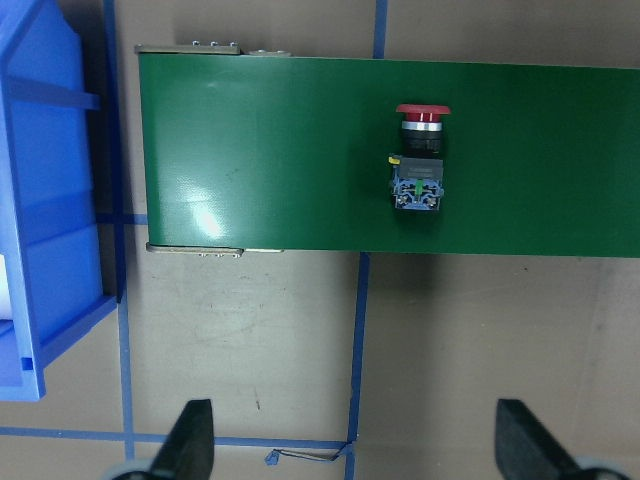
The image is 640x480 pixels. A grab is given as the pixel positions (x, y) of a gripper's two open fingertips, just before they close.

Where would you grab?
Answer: [[374, 173], [453, 168]]

